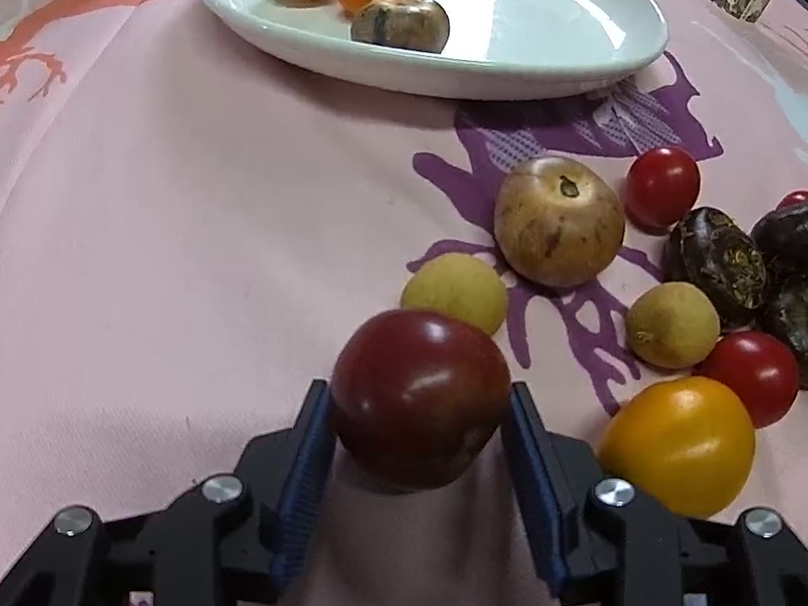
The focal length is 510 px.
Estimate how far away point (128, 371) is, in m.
0.121
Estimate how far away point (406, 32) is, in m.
0.182
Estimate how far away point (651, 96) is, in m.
0.242
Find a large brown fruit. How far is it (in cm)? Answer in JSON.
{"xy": [557, 218], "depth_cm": 13.7}
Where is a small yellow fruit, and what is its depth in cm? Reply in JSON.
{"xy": [455, 286], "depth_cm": 12.9}
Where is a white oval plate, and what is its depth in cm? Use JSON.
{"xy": [543, 18], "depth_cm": 26.7}
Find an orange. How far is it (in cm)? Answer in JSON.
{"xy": [682, 440], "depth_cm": 9.7}
